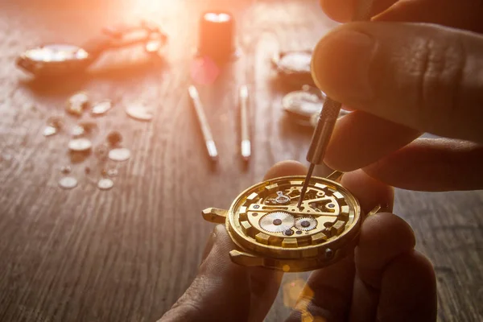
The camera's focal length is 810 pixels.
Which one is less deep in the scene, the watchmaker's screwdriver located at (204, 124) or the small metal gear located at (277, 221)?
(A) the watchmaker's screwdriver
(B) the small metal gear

(B) the small metal gear

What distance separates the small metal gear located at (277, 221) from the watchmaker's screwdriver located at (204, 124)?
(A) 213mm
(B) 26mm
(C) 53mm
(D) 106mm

(D) 106mm

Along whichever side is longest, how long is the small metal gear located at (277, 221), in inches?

0.4in.

